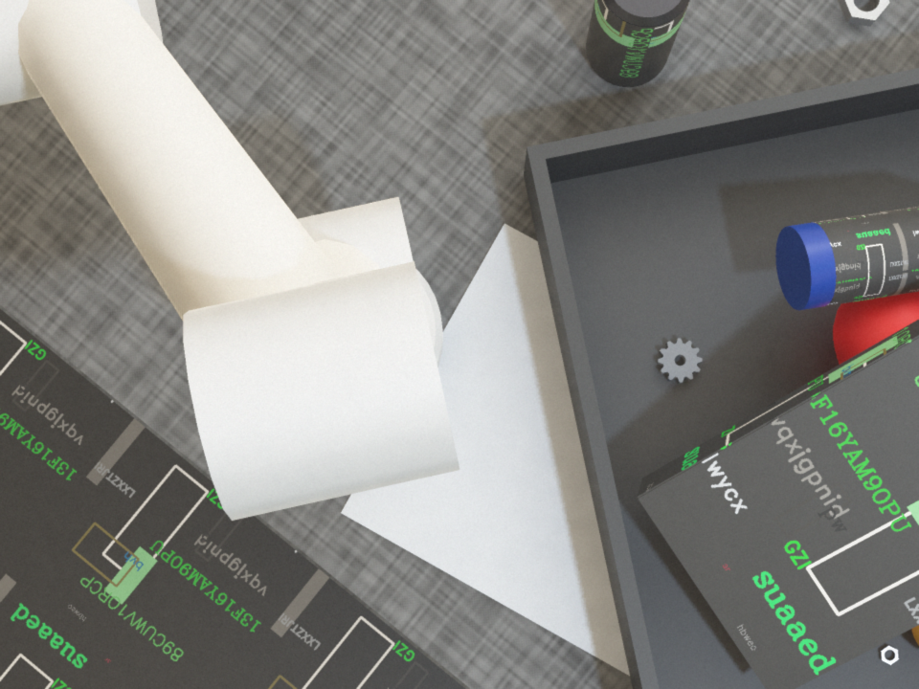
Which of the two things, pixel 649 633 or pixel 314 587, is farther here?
pixel 314 587

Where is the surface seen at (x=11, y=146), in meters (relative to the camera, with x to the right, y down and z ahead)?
(-0.285, -0.126, 1.111)

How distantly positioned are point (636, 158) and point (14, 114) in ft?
1.296

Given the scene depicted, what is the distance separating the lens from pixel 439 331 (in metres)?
1.059

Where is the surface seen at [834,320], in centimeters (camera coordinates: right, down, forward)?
(23.3, -1.5, 108.7)

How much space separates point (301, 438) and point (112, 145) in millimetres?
216

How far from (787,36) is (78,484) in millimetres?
1034

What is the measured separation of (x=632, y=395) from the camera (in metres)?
1.082

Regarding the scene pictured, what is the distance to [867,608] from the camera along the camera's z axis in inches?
39.02

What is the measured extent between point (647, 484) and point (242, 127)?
13.56 inches

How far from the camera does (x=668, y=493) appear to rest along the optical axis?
3.269ft

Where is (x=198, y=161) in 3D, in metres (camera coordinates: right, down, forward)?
(-0.115, -0.081, 0.769)

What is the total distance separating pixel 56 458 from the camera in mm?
1874

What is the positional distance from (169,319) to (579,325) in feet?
0.866

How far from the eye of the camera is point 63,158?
1.110 metres

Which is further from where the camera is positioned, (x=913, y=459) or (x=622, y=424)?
(x=622, y=424)

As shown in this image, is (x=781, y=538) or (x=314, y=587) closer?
(x=781, y=538)

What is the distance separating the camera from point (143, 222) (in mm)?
767

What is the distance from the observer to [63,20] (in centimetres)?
87.6

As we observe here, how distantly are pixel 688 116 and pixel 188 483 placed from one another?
3.222 feet

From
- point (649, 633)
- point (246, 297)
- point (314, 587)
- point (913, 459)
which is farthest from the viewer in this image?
point (314, 587)

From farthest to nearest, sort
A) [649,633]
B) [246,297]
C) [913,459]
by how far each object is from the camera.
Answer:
[649,633]
[913,459]
[246,297]

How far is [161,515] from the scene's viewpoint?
1.865m
